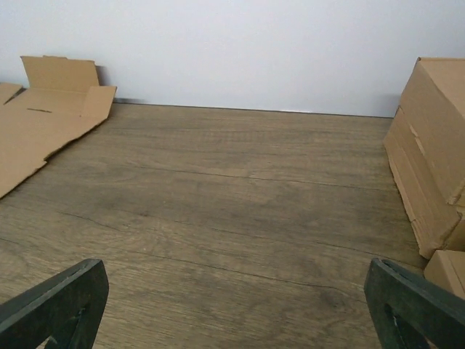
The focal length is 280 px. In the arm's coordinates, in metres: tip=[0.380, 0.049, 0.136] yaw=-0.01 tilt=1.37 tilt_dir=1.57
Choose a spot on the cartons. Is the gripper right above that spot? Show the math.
Cartons: at (437, 145)
Spot straight below the gripper: below the picture
Offset right in the picture: about 0.169 m
Offset up in the picture: about 0.154 m
Picture right, in the arm's axes = (cos(yaw), sin(yaw)) = (cos(-0.01), sin(-0.01)) = (1.000, -0.010)
Picture up, in the arm's axes = (-sin(yaw), cos(yaw)) = (0.010, 1.000)
Move = offset right * picture right + offset up * picture up = 0.169 * (1.000, -0.010) + 0.154 * (0.010, 1.000) = (0.171, 0.152) m
Goal = tip + move = (0.380, 0.049) + (0.171, 0.152) = (0.551, 0.201) m
Length of the move = sqrt(0.171^2 + 0.152^2) = 0.229 m
Lined up (within 0.02 m)? 0.229 >= 0.02, so no
